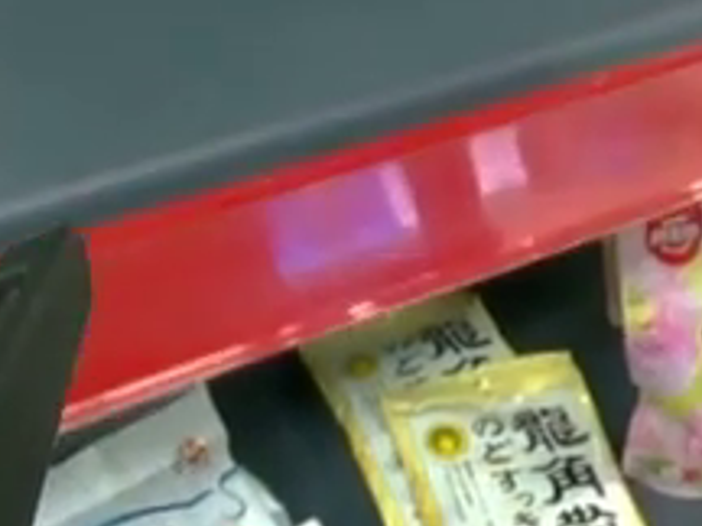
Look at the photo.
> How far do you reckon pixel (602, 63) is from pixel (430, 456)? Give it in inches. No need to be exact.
Looks like 16 in.
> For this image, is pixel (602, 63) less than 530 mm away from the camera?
Yes.
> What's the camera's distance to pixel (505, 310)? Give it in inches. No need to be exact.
That's 29 in.
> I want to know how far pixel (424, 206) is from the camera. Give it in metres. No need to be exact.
0.25 m, roughly.
